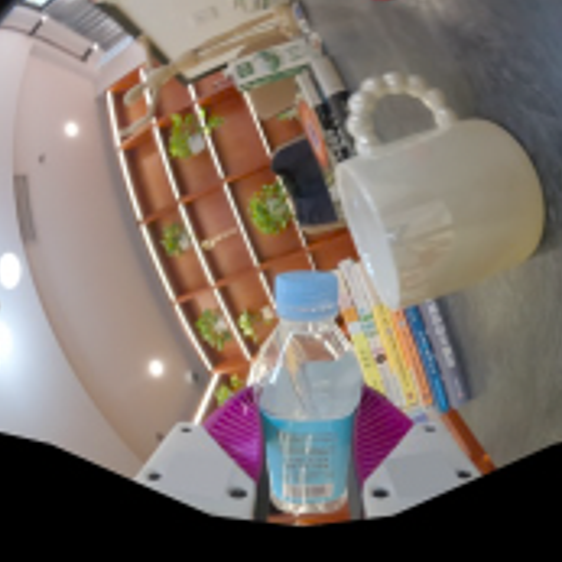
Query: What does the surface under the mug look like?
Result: A smooth, mottled gray surface
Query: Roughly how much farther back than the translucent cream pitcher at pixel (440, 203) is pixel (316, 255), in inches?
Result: How much farther pixel (316, 255) is than the translucent cream pitcher at pixel (440, 203) from the camera: 95.8 in.
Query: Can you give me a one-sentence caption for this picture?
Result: A gripper with purple fingers holds a small water bottle near a cream mug, with books and plant-filled shelves beyond.
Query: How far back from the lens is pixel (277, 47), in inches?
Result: The picture puts pixel (277, 47) at a depth of 13.1 in.
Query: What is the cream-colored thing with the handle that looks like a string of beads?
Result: A mug
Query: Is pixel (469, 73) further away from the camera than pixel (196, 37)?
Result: No.
